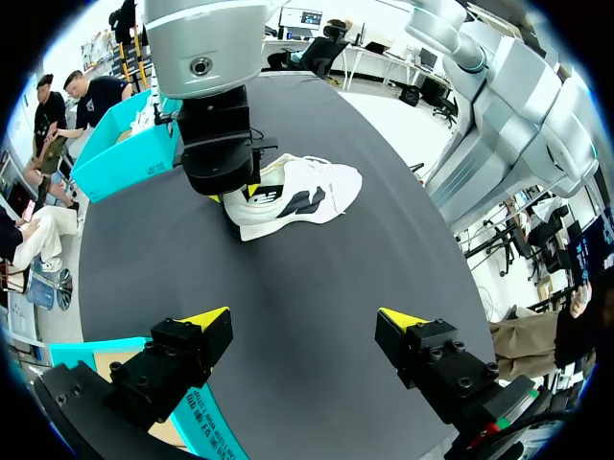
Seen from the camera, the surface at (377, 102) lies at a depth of 245.2 cm.
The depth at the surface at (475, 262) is 132.0 cm.
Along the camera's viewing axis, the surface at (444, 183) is 67.3 cm out.
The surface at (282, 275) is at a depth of 34.8 cm.
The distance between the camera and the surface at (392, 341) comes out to 8.7 cm.
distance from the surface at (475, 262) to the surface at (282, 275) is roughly 183.9 cm
